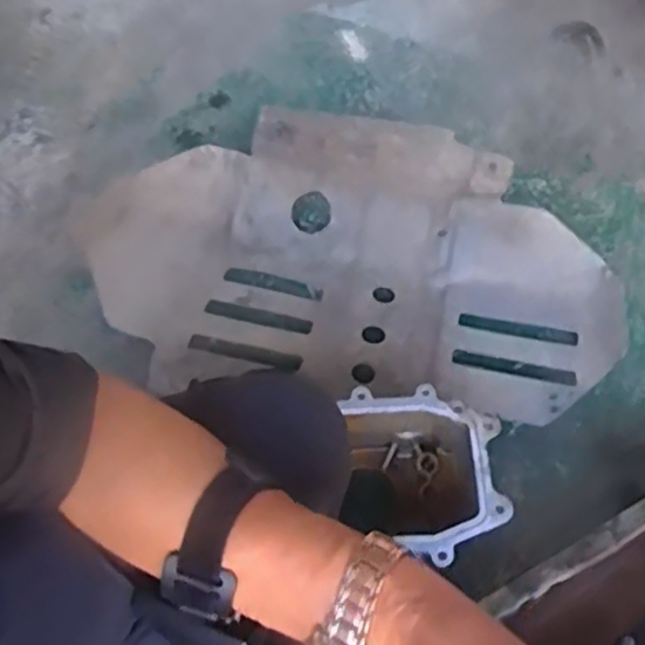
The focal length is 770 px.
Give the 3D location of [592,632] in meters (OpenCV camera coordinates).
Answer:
(0.266, 0.304, 0.769)

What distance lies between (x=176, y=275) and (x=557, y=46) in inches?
31.91

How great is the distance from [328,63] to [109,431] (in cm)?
100.2

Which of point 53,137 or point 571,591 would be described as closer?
point 571,591

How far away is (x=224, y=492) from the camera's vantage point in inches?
15.01

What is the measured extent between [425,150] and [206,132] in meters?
0.359

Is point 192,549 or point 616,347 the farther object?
point 616,347

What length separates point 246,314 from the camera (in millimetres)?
973

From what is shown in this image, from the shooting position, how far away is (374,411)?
2.504ft

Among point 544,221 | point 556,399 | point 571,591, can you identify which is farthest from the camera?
point 544,221

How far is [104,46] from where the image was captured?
1330 millimetres

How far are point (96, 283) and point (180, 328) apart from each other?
128mm

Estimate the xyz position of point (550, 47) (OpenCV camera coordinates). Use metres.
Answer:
(0.405, -0.487, 1.324)

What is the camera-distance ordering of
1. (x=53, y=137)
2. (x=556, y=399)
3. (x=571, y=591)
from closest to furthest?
(x=571, y=591), (x=556, y=399), (x=53, y=137)

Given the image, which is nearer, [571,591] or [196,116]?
[571,591]

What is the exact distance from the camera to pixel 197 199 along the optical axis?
106.7 centimetres

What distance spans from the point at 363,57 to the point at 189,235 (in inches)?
19.76

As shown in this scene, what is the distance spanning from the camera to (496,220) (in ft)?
3.303

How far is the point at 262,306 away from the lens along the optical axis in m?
0.989

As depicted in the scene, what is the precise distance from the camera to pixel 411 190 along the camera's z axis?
1035 millimetres

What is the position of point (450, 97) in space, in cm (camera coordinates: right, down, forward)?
(20.7, -36.5, 122.4)

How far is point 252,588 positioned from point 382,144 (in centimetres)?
77.5

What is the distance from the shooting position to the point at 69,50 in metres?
1.348
